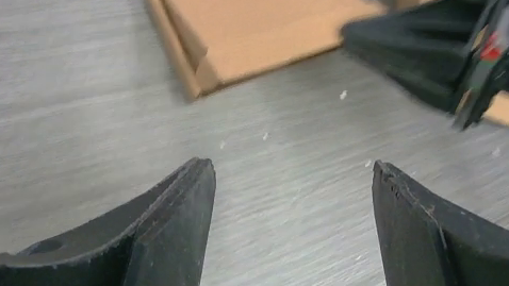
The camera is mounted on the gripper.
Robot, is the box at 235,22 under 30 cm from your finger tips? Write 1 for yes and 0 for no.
1
